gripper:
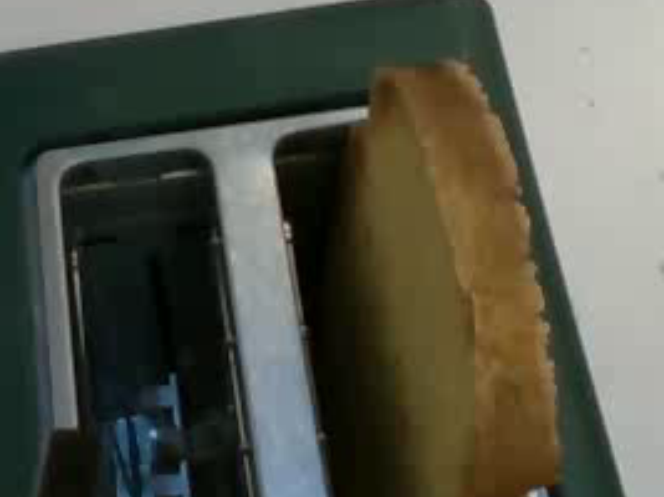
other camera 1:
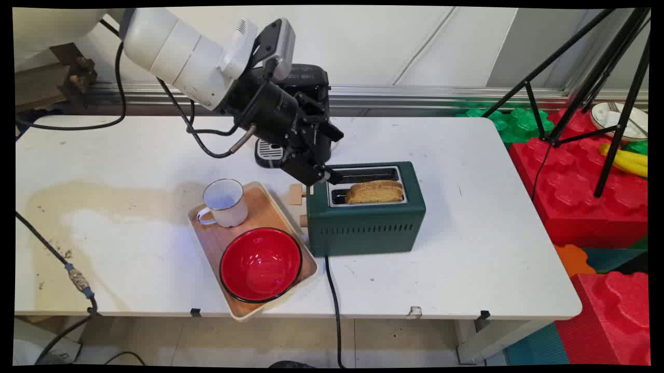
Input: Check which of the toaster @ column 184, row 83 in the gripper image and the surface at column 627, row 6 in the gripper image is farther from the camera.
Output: the surface at column 627, row 6 in the gripper image
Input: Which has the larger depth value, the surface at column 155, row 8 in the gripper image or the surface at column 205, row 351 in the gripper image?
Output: the surface at column 155, row 8 in the gripper image
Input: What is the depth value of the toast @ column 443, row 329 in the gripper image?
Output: 10.6 inches
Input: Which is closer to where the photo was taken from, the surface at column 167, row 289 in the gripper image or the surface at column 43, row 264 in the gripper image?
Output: the surface at column 43, row 264 in the gripper image
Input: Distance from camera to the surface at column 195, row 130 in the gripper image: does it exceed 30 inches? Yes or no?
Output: no
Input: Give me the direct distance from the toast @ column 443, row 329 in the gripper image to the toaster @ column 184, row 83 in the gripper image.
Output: 3.9 inches
